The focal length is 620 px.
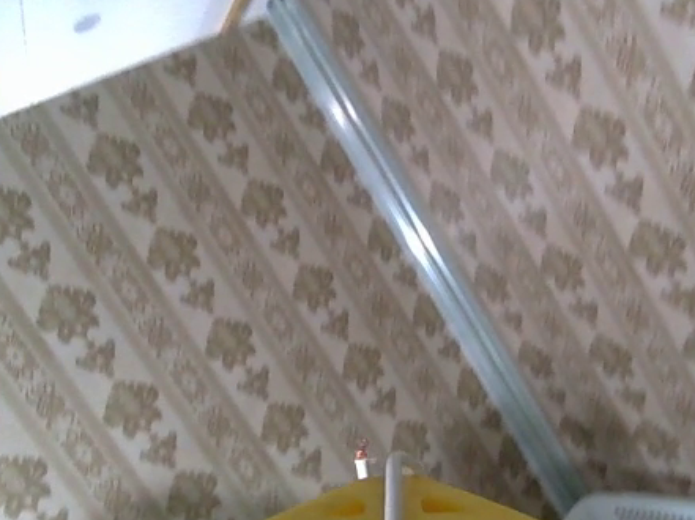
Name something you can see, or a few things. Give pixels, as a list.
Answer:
- white cable [391,503]

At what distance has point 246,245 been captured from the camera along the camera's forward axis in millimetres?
843

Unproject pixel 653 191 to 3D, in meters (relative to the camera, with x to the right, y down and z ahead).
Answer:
(0.309, -0.069, 0.604)

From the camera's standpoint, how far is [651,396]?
74.9cm

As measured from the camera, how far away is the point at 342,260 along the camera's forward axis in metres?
0.90

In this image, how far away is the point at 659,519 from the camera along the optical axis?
0.76 m

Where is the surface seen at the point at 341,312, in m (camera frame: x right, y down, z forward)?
(-0.008, 0.076, 0.885)

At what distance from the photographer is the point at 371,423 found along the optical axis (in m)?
0.88

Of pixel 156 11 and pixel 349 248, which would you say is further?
pixel 156 11

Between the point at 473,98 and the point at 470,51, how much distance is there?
0.187 ft

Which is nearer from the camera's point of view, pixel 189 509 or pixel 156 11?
pixel 189 509

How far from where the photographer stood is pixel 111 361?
75.1 cm

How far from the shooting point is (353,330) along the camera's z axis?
88.9 centimetres

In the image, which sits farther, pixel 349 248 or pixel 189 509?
pixel 349 248

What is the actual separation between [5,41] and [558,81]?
290.3 cm

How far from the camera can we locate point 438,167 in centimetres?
84.8

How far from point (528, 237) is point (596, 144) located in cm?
17.7
